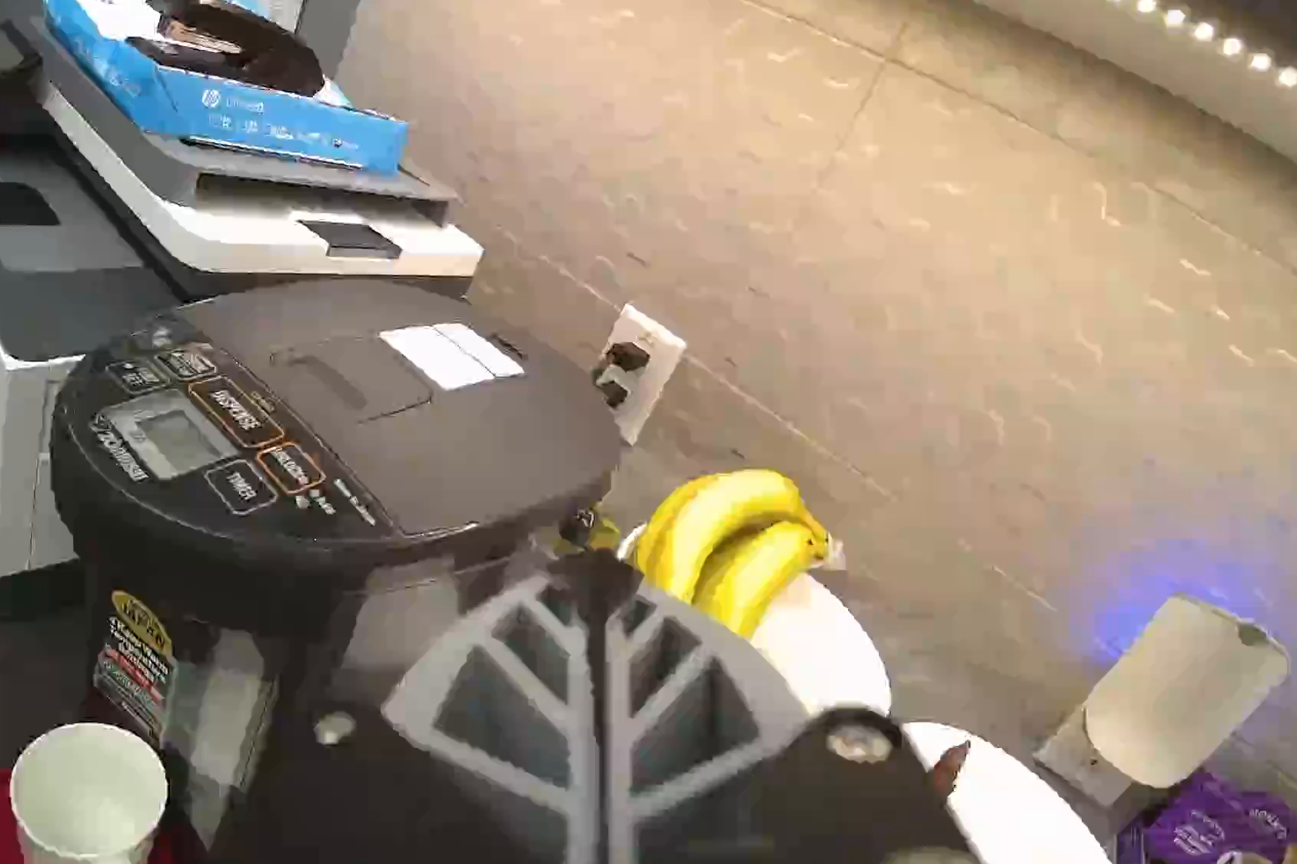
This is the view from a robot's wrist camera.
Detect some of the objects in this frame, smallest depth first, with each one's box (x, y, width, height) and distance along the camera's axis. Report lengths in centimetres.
1. yellow banana: [693, 520, 133, 120]; 51.5 cm
2. yellow banana: [645, 470, 181, 131]; 55.4 cm

